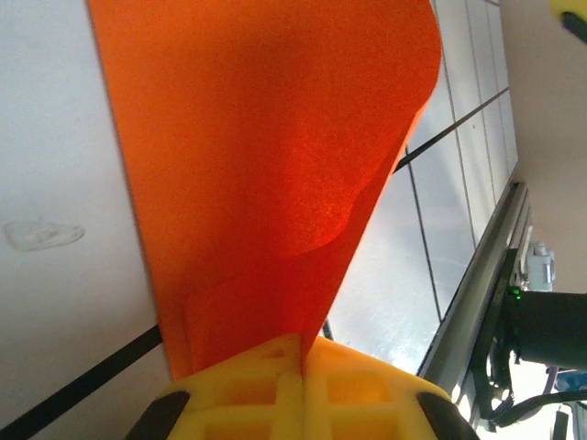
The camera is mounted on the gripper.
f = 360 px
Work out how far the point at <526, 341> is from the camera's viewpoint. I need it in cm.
29.9 cm.
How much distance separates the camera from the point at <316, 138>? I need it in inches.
3.7 in.
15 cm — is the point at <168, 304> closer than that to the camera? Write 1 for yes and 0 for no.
1
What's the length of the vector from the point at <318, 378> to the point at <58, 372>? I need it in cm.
4.6 cm.
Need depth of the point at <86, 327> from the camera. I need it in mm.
65 mm.
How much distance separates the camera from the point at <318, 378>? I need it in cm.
6.9 cm.
